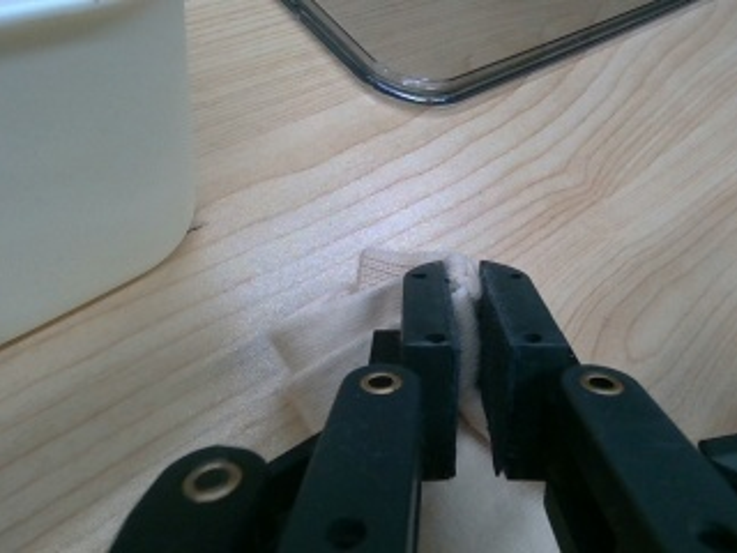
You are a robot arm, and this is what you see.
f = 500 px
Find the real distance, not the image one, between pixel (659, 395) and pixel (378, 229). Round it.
approx 10 centimeters

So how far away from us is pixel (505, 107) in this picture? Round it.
It's roughly 20 centimeters from the lens.

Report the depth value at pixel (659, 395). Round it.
Close to 14 centimeters.

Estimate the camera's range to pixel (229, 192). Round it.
I'd estimate 15 centimeters.

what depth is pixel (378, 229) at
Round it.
15 centimeters from the camera.

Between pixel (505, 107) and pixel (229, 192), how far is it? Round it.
Around 12 centimeters.

